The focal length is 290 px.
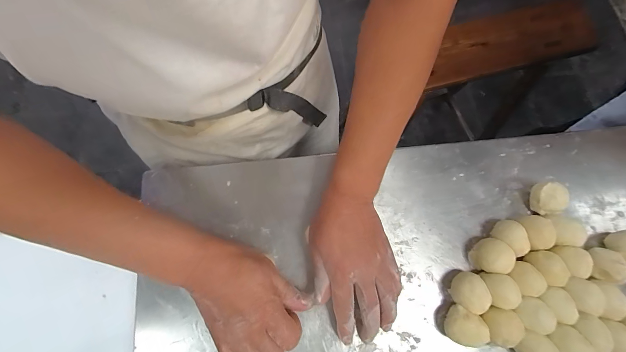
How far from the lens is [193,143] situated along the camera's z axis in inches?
15.24

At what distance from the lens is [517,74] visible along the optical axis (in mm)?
1006

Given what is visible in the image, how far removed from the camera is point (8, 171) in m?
0.232

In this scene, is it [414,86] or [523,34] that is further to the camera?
[523,34]

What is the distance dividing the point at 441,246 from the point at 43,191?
0.420 m

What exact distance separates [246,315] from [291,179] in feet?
0.574

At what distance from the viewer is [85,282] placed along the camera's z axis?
70.8 cm

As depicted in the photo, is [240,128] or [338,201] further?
[240,128]

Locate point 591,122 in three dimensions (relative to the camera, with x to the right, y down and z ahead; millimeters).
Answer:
(651, -126, 685)

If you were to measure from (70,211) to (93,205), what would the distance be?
0.053ft

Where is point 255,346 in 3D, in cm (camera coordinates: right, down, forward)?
(-5.8, 17.1, 29.4)

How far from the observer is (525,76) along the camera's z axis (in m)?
0.979

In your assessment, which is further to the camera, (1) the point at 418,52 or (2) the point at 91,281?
(2) the point at 91,281

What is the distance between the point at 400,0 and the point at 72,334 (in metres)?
0.881

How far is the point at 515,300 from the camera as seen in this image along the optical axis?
32.6cm

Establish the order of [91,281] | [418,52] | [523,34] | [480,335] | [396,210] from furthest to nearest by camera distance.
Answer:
[523,34] > [91,281] > [396,210] > [480,335] > [418,52]

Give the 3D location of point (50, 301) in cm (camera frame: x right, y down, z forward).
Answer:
(-58.4, 28.0, 65.3)

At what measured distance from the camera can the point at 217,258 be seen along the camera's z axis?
29.7cm

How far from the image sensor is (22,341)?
590mm

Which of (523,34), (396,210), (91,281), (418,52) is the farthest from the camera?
(523,34)

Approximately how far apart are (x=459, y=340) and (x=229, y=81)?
0.359 m

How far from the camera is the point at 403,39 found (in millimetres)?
280

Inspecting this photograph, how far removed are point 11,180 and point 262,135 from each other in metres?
0.259
